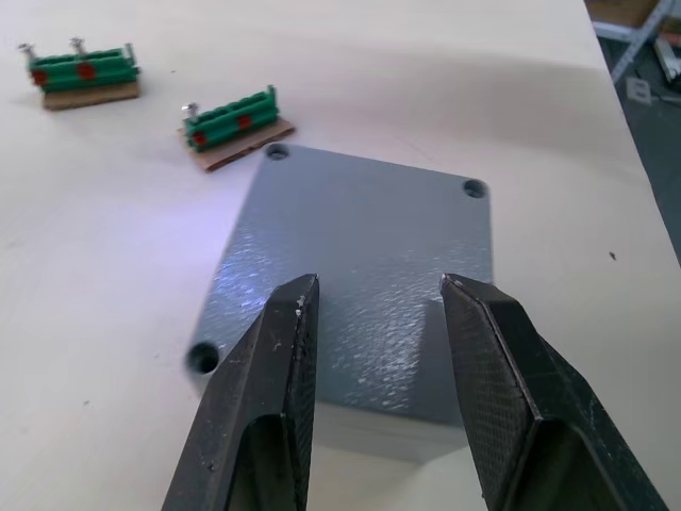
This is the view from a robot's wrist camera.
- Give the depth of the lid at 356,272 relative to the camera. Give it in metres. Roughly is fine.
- 0.11 m
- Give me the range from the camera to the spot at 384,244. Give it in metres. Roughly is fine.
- 0.11 m
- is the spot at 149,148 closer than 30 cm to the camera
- Yep
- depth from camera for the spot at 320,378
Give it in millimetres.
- 93 mm
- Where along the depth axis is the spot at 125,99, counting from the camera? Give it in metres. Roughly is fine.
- 0.22 m
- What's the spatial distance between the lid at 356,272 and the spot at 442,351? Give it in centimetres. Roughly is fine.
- 3 cm
